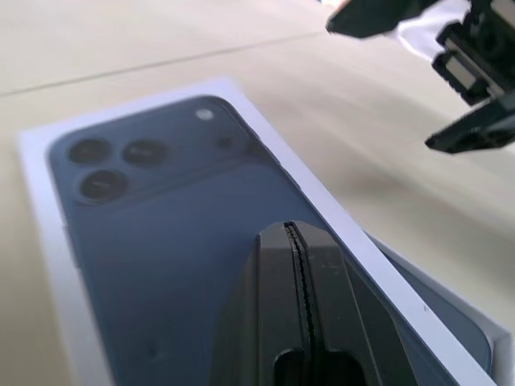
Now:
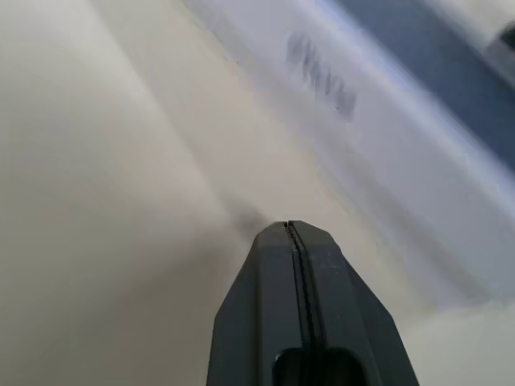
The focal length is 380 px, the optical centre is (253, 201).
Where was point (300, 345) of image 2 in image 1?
on the gripper
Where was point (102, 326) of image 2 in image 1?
out of view
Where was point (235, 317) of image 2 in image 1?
on the gripper
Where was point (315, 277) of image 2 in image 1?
on the gripper
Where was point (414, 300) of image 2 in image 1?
out of view
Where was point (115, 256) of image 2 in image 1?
out of view
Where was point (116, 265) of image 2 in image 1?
out of view
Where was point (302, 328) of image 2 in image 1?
on the gripper
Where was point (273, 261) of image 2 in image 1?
on the gripper
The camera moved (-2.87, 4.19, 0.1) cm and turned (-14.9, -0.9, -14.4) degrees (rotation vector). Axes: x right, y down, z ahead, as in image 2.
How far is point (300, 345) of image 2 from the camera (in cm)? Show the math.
Match in image 1: it moves with the camera, so can't triangulate
Depth ≈ 5.9 cm
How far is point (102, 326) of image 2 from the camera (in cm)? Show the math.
Match in image 1: out of view, so can't triangulate
Depth ≈ 8.2 cm
